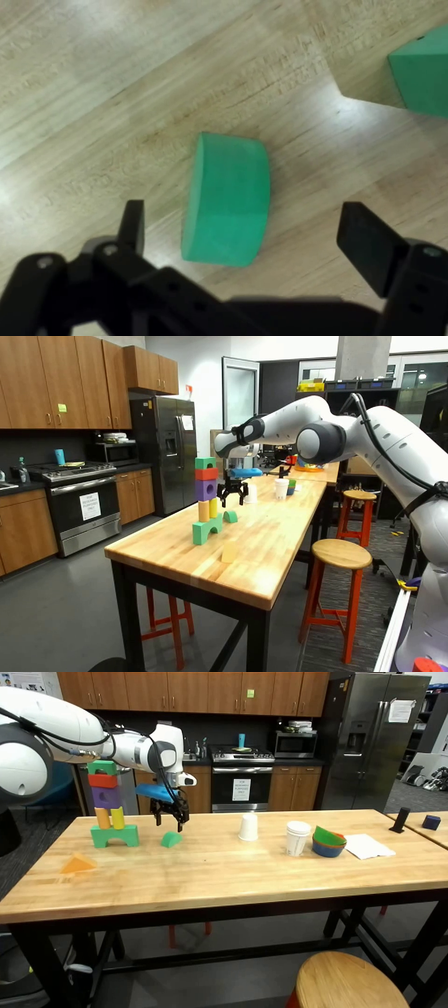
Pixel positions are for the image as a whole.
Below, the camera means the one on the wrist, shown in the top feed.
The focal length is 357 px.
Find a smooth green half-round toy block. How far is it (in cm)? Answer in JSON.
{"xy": [231, 202], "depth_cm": 18.4}
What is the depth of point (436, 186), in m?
0.23
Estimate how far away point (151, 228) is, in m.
0.25
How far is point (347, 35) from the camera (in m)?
0.21
